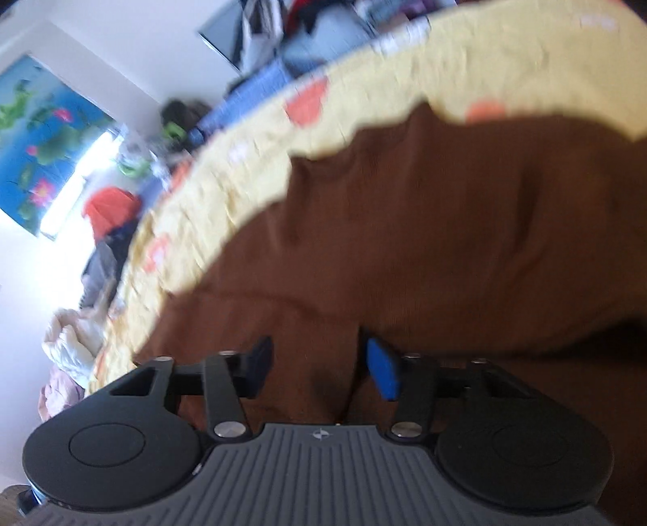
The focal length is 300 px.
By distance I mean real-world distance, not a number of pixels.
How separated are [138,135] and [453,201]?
270.2 centimetres

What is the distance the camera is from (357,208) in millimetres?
227

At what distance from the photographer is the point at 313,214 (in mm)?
261

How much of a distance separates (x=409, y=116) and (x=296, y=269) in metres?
0.17

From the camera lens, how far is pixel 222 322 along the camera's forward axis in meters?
0.25

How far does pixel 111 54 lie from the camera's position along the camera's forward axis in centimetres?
176.3

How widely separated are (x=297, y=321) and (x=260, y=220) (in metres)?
0.15

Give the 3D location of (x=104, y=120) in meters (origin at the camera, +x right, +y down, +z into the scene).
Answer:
(-1.903, -1.324, 1.896)

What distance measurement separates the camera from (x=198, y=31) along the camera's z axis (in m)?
1.73

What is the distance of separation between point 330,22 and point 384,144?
5.461ft

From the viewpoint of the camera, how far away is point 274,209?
300 mm

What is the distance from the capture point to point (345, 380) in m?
0.15

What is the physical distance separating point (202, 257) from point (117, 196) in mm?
1307

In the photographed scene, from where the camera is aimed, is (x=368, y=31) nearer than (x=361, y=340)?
No

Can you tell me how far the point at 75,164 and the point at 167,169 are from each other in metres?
1.85

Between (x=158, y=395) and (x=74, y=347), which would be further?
(x=74, y=347)

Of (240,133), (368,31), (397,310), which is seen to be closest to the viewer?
(397,310)

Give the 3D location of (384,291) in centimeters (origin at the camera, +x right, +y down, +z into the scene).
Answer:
(3.7, 1.2, 17.0)

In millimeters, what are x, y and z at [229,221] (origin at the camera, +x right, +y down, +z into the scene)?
(-118, -65, 377)

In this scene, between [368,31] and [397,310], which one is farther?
[368,31]

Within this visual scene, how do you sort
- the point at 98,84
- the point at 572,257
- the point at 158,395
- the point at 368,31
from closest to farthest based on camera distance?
1. the point at 158,395
2. the point at 572,257
3. the point at 368,31
4. the point at 98,84

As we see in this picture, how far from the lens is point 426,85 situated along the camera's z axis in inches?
10.23

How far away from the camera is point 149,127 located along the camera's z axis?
7.497 ft
